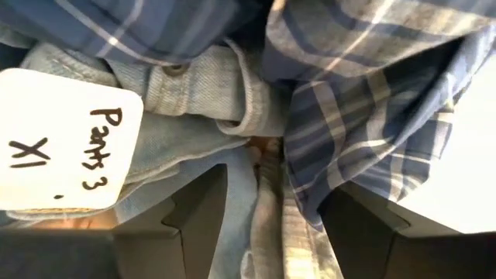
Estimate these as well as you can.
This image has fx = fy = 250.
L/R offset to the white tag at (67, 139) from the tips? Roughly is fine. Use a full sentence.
The lateral move that lines the hand up with the white tag at (67, 139) is 67 mm to the left.

